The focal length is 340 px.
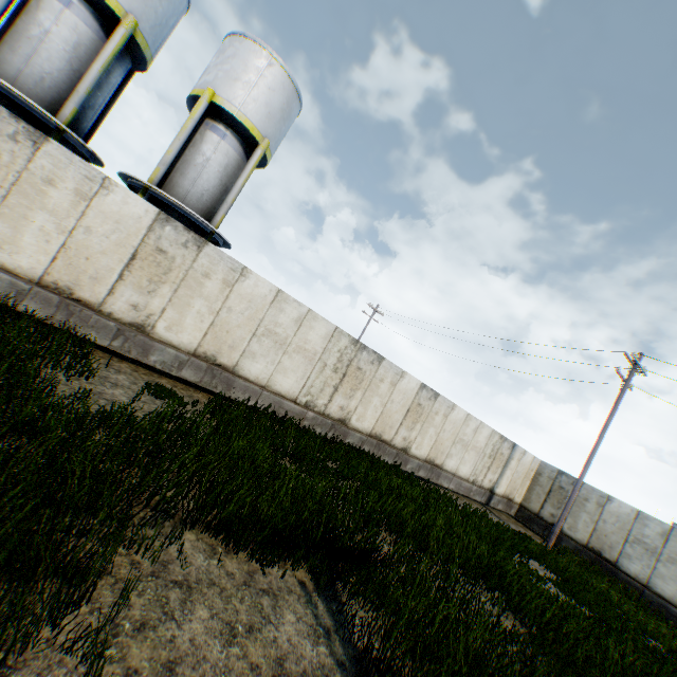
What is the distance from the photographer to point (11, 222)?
7234mm

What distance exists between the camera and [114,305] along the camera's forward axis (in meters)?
8.42

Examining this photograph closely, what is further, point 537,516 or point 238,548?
point 537,516

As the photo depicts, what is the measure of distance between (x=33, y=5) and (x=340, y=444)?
17741mm

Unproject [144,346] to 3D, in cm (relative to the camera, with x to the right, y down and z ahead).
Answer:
(-509, 21, 888)

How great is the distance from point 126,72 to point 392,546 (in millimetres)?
18881

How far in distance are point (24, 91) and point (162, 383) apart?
1133 centimetres

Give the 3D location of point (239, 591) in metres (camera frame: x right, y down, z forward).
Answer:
(-1.04, 2.66, 3.55)

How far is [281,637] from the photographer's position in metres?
3.29

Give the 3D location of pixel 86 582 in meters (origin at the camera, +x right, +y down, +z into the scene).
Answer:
(-1.89, 1.82, 2.53)

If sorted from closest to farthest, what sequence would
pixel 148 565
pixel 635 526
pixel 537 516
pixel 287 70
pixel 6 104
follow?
pixel 148 565 → pixel 6 104 → pixel 287 70 → pixel 635 526 → pixel 537 516

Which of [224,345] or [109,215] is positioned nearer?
[109,215]

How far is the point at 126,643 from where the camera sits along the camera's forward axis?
2.50 metres

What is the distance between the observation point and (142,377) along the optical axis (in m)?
8.33

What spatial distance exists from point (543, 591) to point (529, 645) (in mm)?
2838

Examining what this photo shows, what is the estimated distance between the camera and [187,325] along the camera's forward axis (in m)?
9.33

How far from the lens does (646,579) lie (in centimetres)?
1503

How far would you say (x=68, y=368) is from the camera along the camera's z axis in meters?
5.98

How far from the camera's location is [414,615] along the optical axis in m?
4.42

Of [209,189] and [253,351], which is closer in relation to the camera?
[253,351]

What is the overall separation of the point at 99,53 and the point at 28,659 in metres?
17.2

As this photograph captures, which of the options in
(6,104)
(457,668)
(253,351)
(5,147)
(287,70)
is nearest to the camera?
(457,668)

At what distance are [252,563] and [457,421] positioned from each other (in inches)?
531
